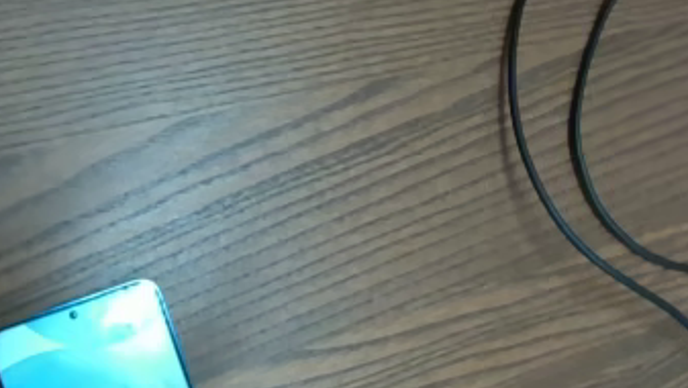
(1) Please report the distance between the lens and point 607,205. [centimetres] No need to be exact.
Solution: 40
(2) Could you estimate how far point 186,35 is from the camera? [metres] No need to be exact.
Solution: 0.31
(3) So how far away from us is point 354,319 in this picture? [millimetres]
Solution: 328
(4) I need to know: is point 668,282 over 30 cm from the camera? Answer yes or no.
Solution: yes
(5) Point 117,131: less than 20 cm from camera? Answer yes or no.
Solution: no
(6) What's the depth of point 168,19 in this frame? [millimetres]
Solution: 310
